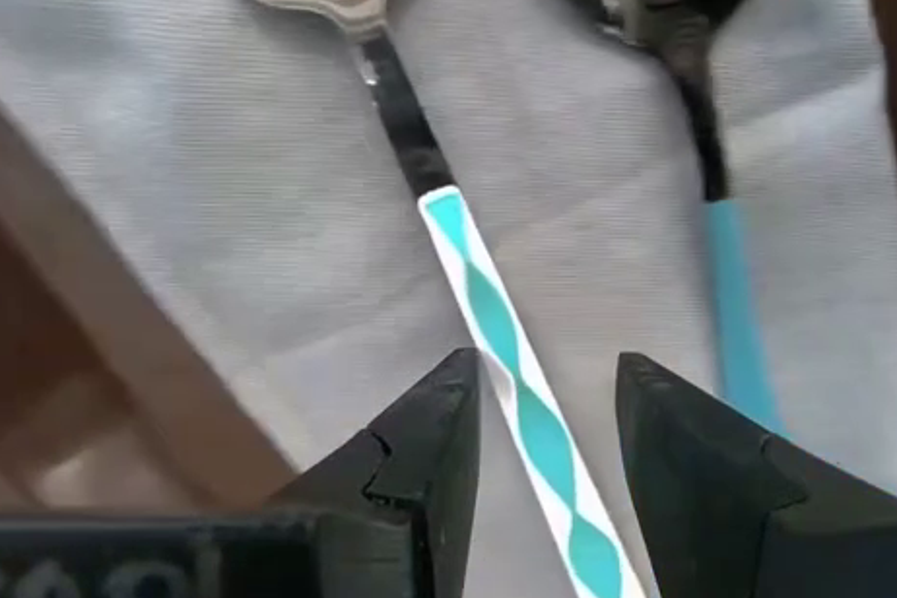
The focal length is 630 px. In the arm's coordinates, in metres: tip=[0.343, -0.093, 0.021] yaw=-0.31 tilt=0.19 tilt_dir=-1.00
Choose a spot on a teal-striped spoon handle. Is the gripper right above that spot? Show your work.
Teal-striped spoon handle: at (525, 404)
Where the gripper would land: (549, 362)
Gap right in the picture ≈ -0.005 m
Gap up in the picture ≈ -0.009 m
Picture right, in the arm's axes = (cos(yaw), sin(yaw)) = (cos(-0.31), sin(-0.31)) = (0.952, -0.305)
Picture up, in the arm's axes = (-sin(yaw), cos(yaw)) = (0.305, 0.952)
Move = gap right × picture right + gap up × picture up = -0.005 × (0.952, -0.305) + (-0.009) × (0.305, 0.952) = (-0.008, -0.007) m
New position = tip + move = (0.343, -0.093) + (-0.008, -0.007) = (0.335, -0.100) m
Distance to move = √((-0.008)² + (-0.007)²) = 0.011 m
Lined up (within 0.02 m)? 0.011 < 0.02, so yes
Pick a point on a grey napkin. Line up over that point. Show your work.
Grey napkin: at (166, 152)
Where the gripper would land: (549, 362)
Gap right in the picture ≈ -0.060 m
Gap up in the picture ≈ 0.040 m
Picture right, in the arm's axes = (cos(yaw), sin(yaw)) = (cos(-0.31), sin(-0.31)) = (0.952, -0.305)
Picture up, in the arm's axes = (-sin(yaw), cos(yaw)) = (0.305, 0.952)
Move = gap right × picture right + gap up × picture up = -0.060 × (0.952, -0.305) + 0.040 × (0.305, 0.952) = (-0.045, 0.056) m
New position = tip + move = (0.343, -0.093) + (-0.045, 0.056) = (0.298, -0.037) m
Distance to move = √((-0.045)² + 0.056²) = 0.072 m
Lined up before the move (within 0.02 m)? 0.072 ≥ 0.02, so no
